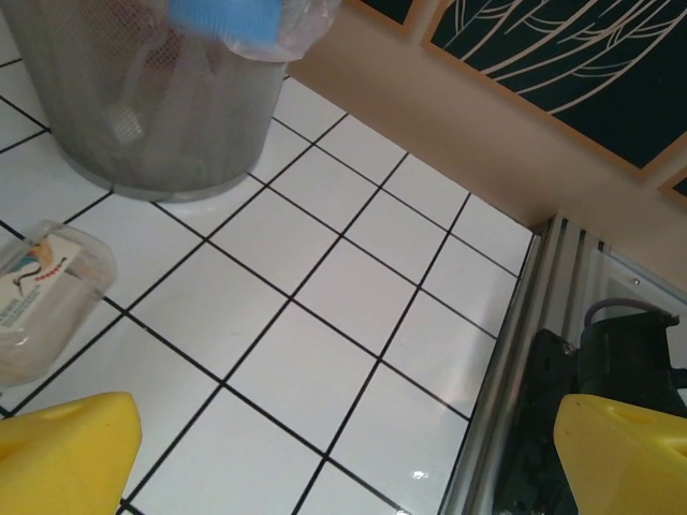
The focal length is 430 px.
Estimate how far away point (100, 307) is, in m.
0.34
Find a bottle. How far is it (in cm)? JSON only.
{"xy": [56, 273], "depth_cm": 28.9}
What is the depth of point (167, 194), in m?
0.41
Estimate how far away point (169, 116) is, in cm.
33.0
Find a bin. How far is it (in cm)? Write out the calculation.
Pixel: (158, 113)
Edges: (41, 100), (276, 100)
Span in pixels = 276 - 41 = 235 px
Real span ≈ 19.3 cm
Depth = focal length · real span / span in pixels = 430 · 19.3 / 235 = 35.3 cm
